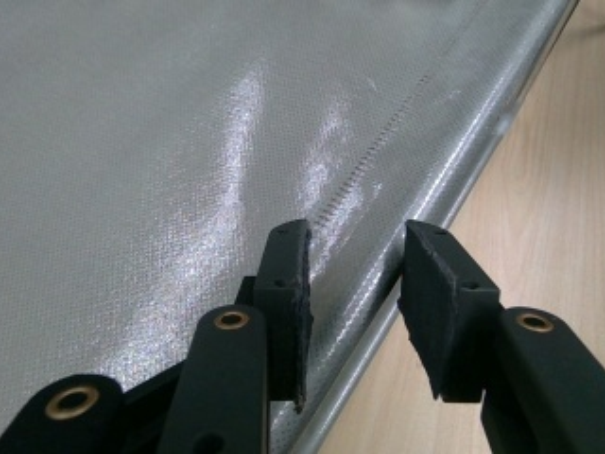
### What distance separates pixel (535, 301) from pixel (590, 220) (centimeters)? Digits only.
8.4

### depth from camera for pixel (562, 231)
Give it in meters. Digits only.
0.307

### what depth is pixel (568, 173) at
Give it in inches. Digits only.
12.9

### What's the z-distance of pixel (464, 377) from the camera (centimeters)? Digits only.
7.6

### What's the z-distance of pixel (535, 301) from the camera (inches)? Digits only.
11.3

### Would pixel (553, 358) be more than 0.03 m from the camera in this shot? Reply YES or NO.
YES

